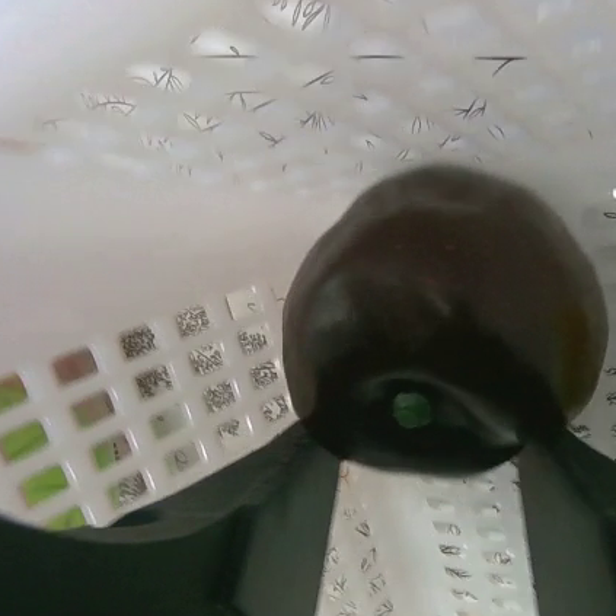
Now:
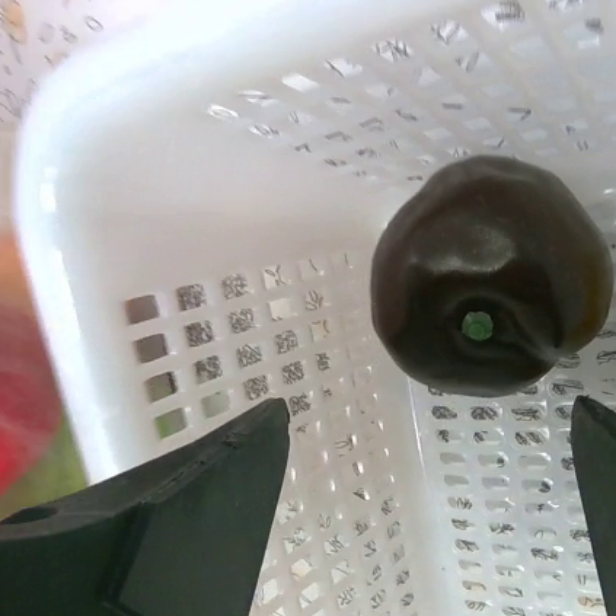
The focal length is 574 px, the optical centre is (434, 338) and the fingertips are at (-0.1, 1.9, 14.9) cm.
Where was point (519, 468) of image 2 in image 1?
[517, 518]
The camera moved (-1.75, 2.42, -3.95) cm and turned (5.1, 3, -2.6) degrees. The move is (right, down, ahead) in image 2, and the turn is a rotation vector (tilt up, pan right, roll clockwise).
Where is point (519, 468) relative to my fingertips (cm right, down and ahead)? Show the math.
In image 1: (517, 518)
Lens distortion: small
Without the rotation = (517, 518) rotated by (-5.1, -3, 2.6) degrees = (479, 578)
Parallax in y = 578 - 468 = 110 px
Pixels from centre = 578 - 338 = 240 px
Depth = (focal length * move down - pixels from centre * move ahead) / parallax = (574 * 2.42 - 240 * (-3.95)) / 110 = (1389.08 - (-948)) / 110 = 2337.08 / 110 = 21.2 cm
Right of the camera = (x - centre x) * depth / focal length = (519 - 434) * 21.2 / 574 = 3.1 cm
Down from the camera = (y - centre y) * depth / focal length = (468 - 338) * 21.2 / 574 = 4.8 cm
From the fingertips = (right, down, depth) - fingertips = (3.1, 4.8, 21.2) - (-0.1, 1.9, 14.9) = (3.2, 2.9, 6.3) cm
Would closing now pinch that exact spot? no
